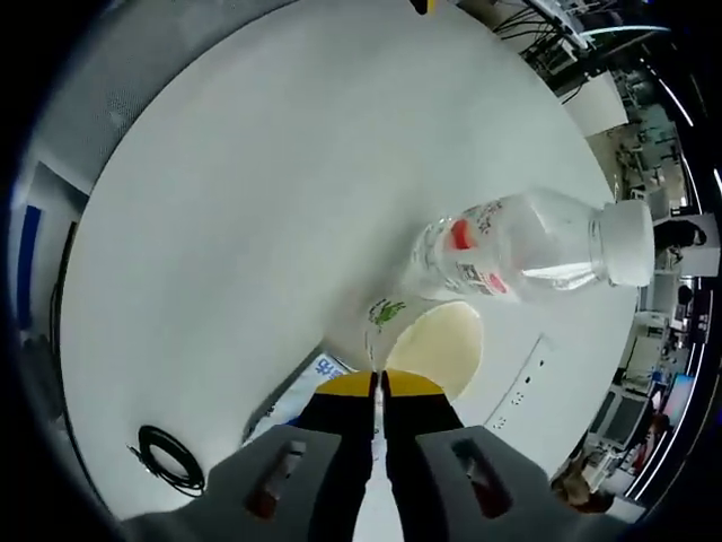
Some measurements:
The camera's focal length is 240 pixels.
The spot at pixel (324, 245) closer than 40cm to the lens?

Yes

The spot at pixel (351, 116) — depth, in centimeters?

19.1cm

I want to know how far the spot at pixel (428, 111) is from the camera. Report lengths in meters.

0.212m

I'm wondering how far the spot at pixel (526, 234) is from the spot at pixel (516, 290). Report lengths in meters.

0.027m

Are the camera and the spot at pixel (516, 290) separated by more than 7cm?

Yes

